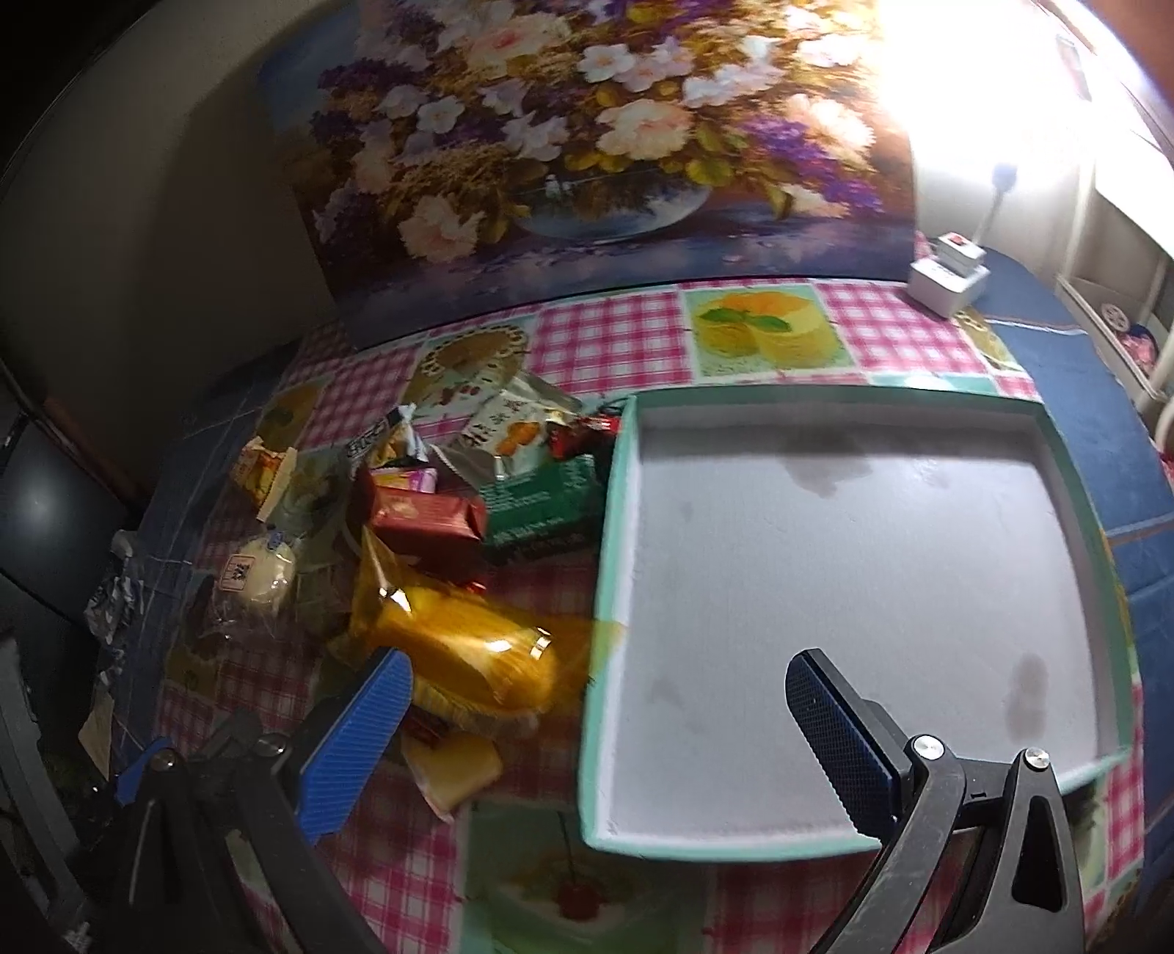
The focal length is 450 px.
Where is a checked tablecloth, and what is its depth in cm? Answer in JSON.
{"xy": [624, 346], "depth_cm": 32.5}
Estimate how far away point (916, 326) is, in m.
0.276
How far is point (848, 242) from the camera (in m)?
0.299
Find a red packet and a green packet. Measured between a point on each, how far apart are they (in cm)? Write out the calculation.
Red packet: pixel (426, 518), depth ~ 20.6 cm
Green packet: pixel (544, 500), depth ~ 23.7 cm
Gap in the image plane ~ 5.5 cm
Depth gap = 23.7 - 20.6 = 3.1 cm
Total distance = sqrt(gap in the image plane**2 + depth gap**2) = sqrt(5.5**2 + 3.1**2) = 6.3 cm
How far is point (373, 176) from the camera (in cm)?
29.8
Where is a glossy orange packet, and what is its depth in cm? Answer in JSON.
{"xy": [470, 646], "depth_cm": 15.3}
